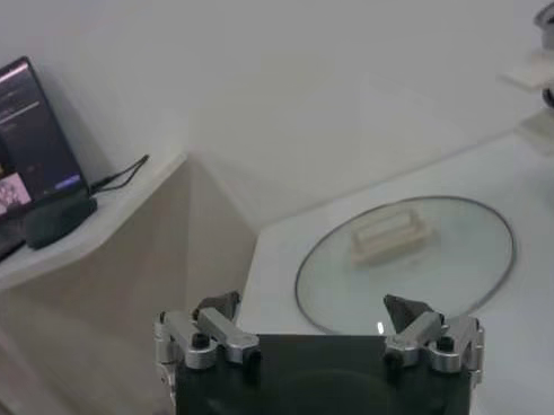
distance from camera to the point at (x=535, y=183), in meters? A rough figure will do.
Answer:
It's roughly 0.48 meters from the lens.
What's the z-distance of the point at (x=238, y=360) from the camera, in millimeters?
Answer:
The depth is 150 millimeters.
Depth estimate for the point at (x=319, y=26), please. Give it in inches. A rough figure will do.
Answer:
The depth is 23 inches.
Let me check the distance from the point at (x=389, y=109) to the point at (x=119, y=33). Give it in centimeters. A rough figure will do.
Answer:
Looks like 47 centimeters.
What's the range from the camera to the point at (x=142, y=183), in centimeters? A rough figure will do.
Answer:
Estimated at 57 centimeters.
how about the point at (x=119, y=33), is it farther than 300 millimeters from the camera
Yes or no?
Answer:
yes
